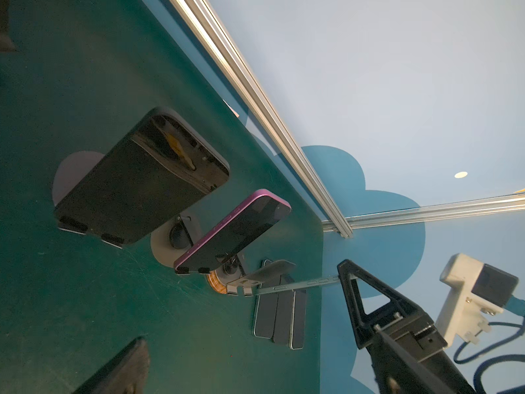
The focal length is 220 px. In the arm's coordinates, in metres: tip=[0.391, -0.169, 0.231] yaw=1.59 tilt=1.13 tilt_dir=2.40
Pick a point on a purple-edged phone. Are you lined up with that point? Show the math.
Purple-edged phone: pixel (264, 208)
Spot straight below the gripper: (68, 310)
Offset right in the picture ≈ 0.105 m
Offset up in the picture ≈ 0.092 m
Picture right, in the arm's axes = (cos(yaw), sin(yaw)) = (cos(1.59), sin(1.59)) = (-0.019, 1.000)
Picture up, in the arm's axes = (-sin(yaw), cos(yaw)) = (-1.000, -0.019)
Move = offset right × picture right + offset up × picture up = 0.105 × (-0.019, 1.000) + 0.092 × (-1.000, -0.019) = (-0.094, 0.103) m
Goal = tip + move = (0.391, -0.169) + (-0.094, 0.103) = (0.297, -0.066) m
Length of the move = √((-0.094)² + 0.103²) = 0.139 m
Lined up (within 0.02 m)? 0.139 ≥ 0.02, so no
